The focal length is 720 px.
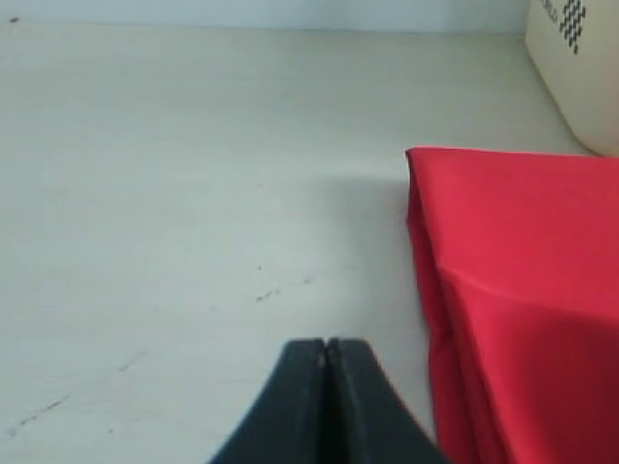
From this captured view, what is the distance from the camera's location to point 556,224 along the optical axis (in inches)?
14.57

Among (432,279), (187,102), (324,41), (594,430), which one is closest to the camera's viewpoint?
(594,430)

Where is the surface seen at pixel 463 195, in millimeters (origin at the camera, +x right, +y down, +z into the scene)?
(82, -20, 382)

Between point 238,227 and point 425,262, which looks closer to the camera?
point 425,262

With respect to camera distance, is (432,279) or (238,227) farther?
(238,227)

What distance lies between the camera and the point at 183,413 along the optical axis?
31.1 centimetres

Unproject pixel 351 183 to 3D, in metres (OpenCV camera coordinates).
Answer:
(0.026, -0.030, 0.449)

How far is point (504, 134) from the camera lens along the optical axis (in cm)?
49.9

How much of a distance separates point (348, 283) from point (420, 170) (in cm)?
7.5

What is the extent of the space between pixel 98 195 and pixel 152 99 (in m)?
0.12

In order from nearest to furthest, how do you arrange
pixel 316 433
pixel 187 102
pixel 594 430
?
1. pixel 316 433
2. pixel 594 430
3. pixel 187 102

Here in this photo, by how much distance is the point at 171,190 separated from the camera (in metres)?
0.44

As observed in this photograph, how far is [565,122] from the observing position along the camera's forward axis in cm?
51.1

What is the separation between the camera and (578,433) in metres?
0.28

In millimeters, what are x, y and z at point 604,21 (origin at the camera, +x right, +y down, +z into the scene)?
(182, -130, 441)

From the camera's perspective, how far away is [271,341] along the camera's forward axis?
1.126ft

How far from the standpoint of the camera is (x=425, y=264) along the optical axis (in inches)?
14.71

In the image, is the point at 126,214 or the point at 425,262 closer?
the point at 425,262

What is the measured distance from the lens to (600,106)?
1.517 feet

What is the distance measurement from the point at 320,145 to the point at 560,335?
0.731 ft

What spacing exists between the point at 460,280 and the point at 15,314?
0.21 meters

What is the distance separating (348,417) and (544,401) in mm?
218

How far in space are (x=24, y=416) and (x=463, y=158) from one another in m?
0.26
